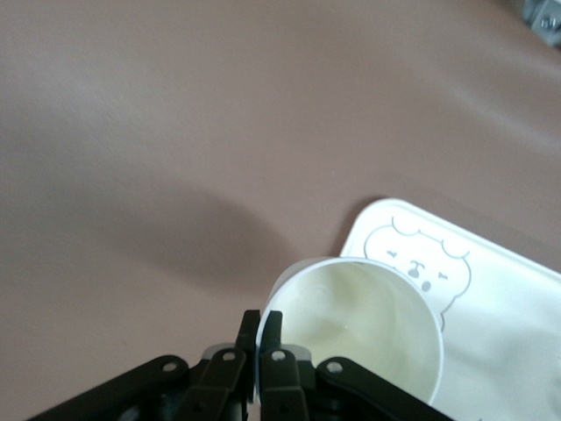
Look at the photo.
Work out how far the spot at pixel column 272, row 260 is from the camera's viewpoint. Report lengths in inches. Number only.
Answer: 11.5
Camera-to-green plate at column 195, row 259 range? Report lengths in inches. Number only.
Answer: not found
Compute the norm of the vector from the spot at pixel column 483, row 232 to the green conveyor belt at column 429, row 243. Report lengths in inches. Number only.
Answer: not visible
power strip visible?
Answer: no
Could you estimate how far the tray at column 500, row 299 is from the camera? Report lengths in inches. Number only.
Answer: 11.9
